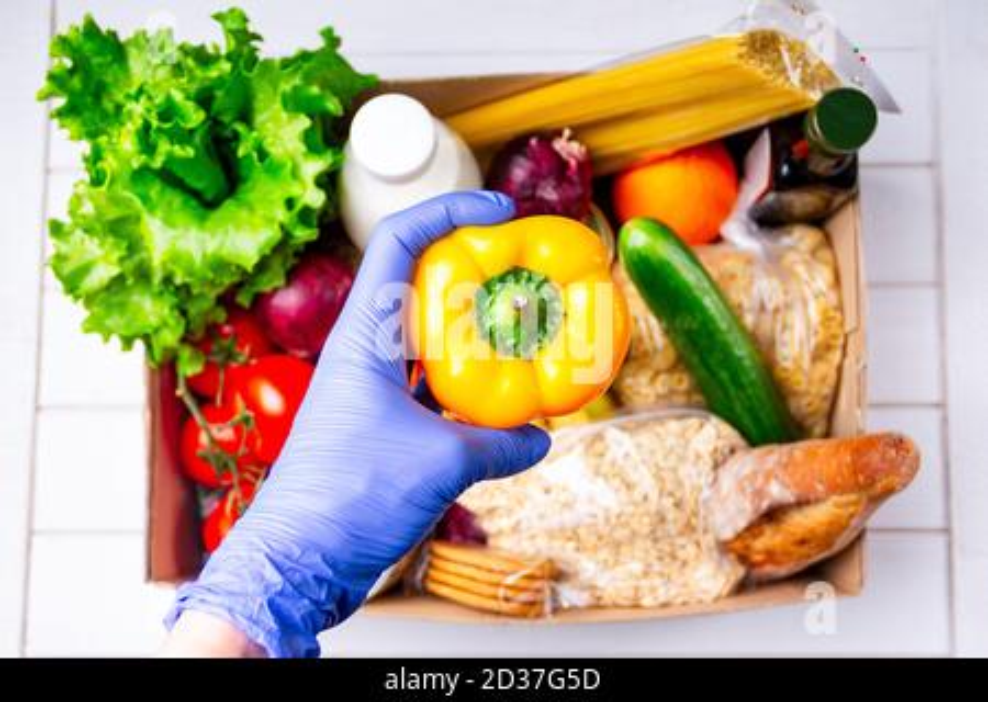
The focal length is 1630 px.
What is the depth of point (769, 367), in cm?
82.5
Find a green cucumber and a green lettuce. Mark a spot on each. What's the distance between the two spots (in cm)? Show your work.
Green cucumber: at (705, 332), depth ≈ 79.7 cm
Green lettuce: at (189, 172), depth ≈ 75.0 cm
Offset in the image plane ≈ 25.5 cm
Depth offset = 79.7 - 75.0 = 4.7 cm
Distance = sqrt(offset in the image plane^2 + depth offset^2) = sqrt(25.5^2 + 4.7^2) = 25.9 cm
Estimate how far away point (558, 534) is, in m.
0.805
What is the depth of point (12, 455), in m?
0.903
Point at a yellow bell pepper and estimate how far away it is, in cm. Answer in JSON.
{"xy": [519, 321], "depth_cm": 65.9}
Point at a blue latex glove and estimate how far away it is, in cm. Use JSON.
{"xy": [356, 463], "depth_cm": 68.2}
